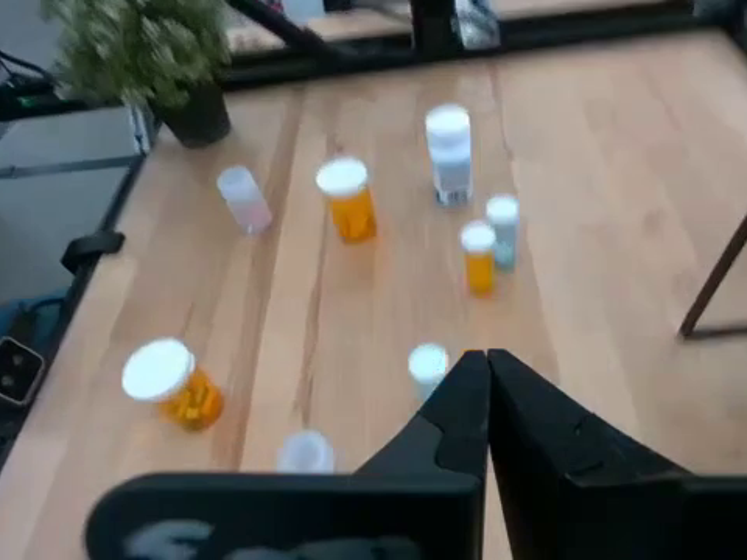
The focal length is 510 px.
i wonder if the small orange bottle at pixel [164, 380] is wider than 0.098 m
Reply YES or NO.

NO

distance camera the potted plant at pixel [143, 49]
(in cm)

45.7 cm

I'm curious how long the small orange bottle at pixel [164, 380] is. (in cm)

7.5 cm

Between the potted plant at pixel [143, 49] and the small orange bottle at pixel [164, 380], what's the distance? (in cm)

31.9 cm

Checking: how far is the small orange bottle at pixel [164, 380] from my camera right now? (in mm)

328 mm

